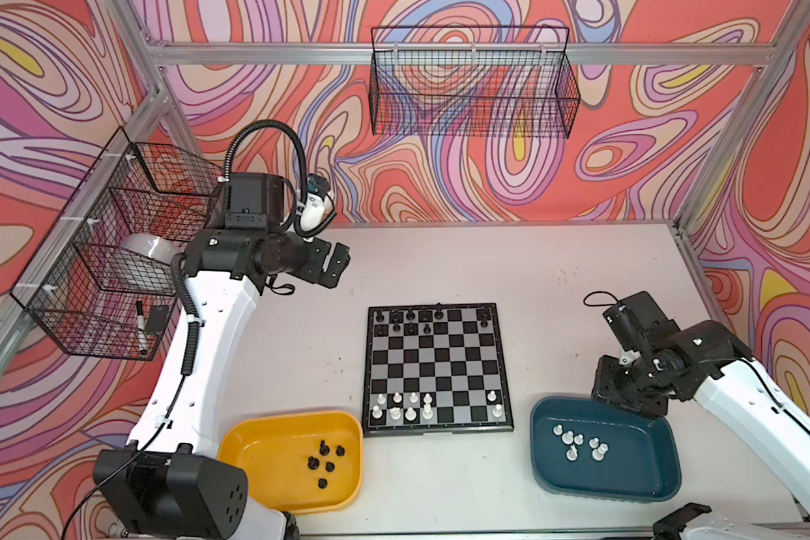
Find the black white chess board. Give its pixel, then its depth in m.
(430, 368), 0.956 m
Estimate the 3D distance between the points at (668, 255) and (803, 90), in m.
0.443
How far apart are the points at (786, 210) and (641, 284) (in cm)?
31.8
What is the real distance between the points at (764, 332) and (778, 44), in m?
0.564
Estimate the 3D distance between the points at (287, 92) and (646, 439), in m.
0.984
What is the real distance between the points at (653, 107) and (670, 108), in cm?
3.6
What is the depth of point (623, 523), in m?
0.803
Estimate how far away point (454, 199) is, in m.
1.229
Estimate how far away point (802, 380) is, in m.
0.875
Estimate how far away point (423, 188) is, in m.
1.201
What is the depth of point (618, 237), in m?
1.286
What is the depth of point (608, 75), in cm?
99.7
